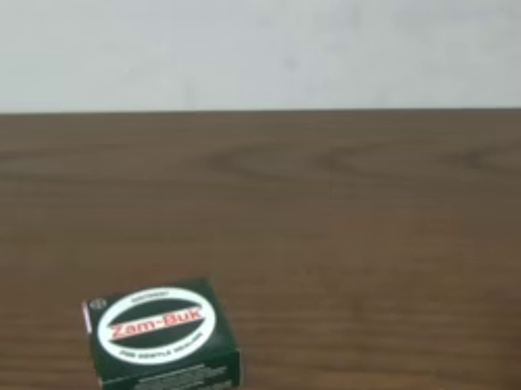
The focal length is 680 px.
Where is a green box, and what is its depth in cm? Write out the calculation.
Position in the image: (165, 349)
Endpoints: (95, 361), (231, 329)
Size in the image = √((231 - 95)² + (361 - 329)²) = 140 px
True size ≈ 6.3 cm
Distance from the camera = focal length · true size / size in the image = 680 · 6.3 / 140 = 30.6 cm
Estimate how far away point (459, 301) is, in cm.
39.0
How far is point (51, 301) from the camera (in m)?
0.38
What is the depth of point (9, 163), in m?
0.52
